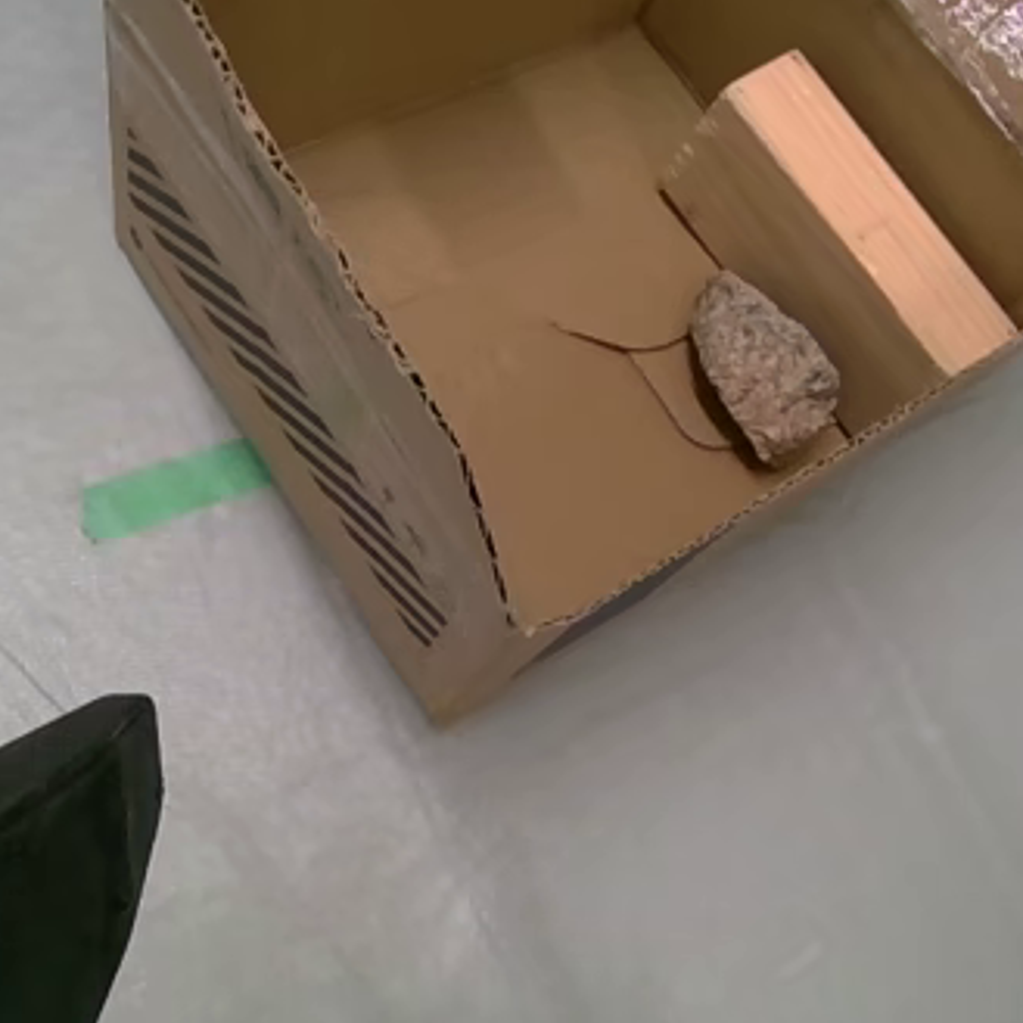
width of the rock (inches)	1.6
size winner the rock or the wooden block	wooden block
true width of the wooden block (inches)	2.3
